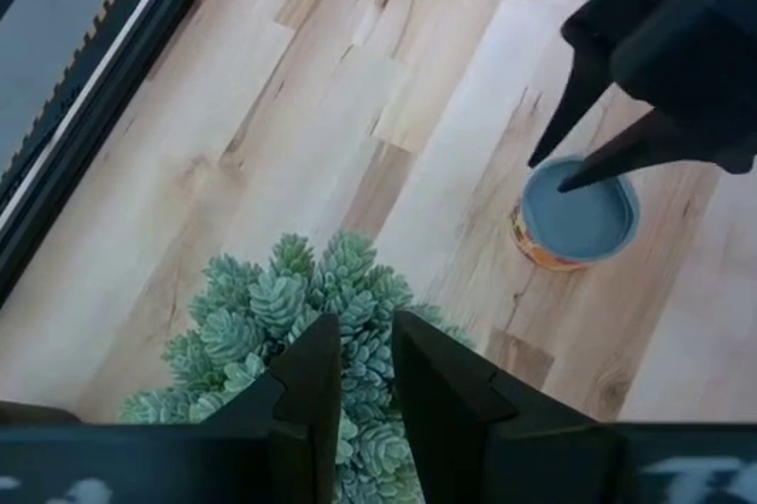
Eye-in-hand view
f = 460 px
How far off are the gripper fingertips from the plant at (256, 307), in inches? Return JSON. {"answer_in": 3.0}
